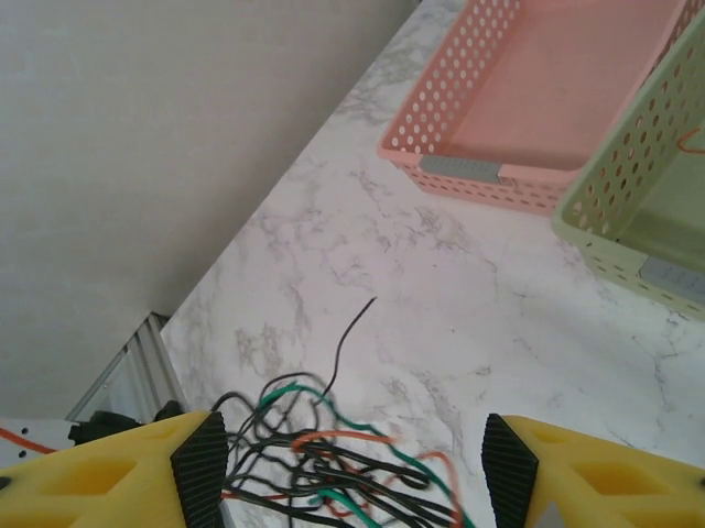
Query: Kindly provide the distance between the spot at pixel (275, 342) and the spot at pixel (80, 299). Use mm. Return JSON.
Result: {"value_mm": 359}
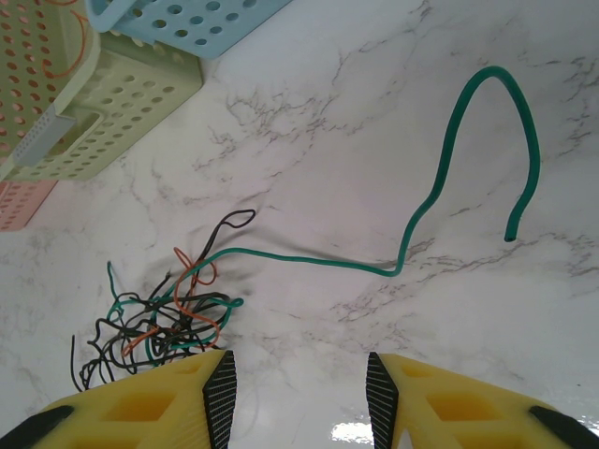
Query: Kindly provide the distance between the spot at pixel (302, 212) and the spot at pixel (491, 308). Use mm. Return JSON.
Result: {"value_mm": 114}
